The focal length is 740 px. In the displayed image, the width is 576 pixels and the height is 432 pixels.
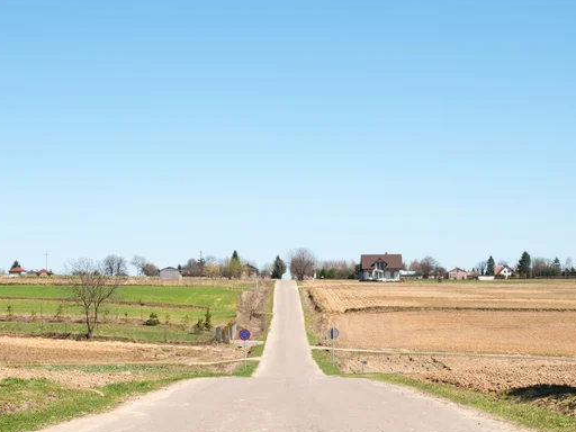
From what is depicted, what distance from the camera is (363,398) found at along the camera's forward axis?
25.4 m

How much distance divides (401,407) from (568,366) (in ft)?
81.3

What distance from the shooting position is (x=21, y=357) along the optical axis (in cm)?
4828

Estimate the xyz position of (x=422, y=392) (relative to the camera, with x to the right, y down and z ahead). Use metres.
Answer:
(5.10, 6.68, 28.05)

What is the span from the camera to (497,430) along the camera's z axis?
18165mm

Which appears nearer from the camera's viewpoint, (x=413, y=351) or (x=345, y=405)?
(x=345, y=405)

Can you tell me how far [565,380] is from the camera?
30809 mm

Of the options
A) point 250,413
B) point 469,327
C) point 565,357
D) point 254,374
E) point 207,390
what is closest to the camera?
point 250,413

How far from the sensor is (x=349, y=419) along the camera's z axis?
20145 millimetres

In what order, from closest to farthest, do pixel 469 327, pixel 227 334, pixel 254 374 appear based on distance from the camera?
pixel 254 374 → pixel 227 334 → pixel 469 327

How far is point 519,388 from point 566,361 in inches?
971

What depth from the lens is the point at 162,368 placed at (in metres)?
44.4

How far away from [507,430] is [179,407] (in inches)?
385

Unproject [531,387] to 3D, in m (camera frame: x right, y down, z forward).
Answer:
(8.84, 6.23, 26.81)

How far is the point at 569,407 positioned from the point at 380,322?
58.0 m

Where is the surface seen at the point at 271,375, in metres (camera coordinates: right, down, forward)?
(-0.91, 8.88, 41.26)

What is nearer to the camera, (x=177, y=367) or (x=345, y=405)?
(x=345, y=405)

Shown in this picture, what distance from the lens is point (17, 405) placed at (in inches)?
817

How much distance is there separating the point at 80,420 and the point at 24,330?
48.4m

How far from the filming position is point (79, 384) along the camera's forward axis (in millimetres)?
28398

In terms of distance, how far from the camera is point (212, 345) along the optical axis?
58910 millimetres

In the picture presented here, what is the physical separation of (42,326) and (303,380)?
3812 cm
